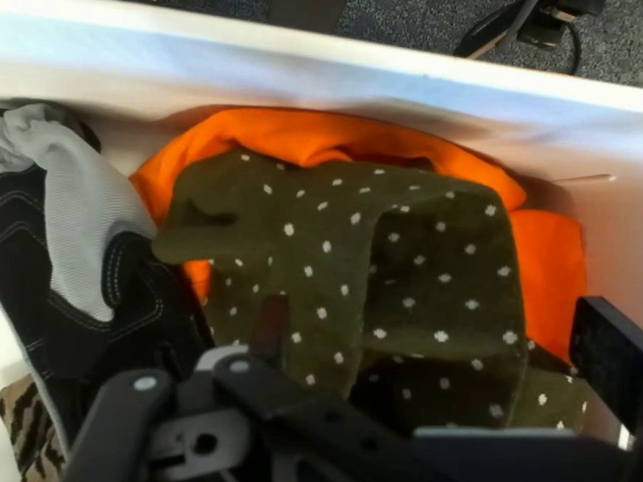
**the depth at the tiger-striped cloth located at (31,439)?
[A] 144 millimeters [B] 268 millimeters**
[B]

**How far is the spot at (483,419) from me, looking through this camera?
[A] 318 millimeters [B] 173 millimeters**
[B]

**Which of the two, the sock located at (315,267) or the spot at (560,182), is further from the camera?
[A] the sock located at (315,267) [B] the spot at (560,182)**
[B]

**Along the camera's optical axis, how much farther is the spot at (154,120) than the spot at (248,42)?
[A] 126 millimeters [B] 80 millimeters [C] 51 millimeters [D] 32 millimeters**
[A]

